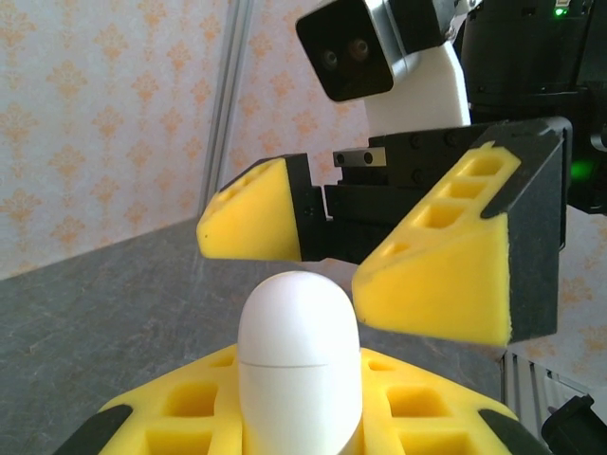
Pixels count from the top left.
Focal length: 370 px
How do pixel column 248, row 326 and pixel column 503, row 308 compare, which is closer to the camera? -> pixel column 248, row 326
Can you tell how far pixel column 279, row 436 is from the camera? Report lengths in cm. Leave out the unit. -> 5.4
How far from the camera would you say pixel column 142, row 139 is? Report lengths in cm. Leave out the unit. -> 70.4
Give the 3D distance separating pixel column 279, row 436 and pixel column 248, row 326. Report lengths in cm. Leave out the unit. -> 1.8
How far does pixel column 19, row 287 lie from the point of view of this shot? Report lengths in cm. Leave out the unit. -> 53.6
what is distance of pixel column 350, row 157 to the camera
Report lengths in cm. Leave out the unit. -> 19.7
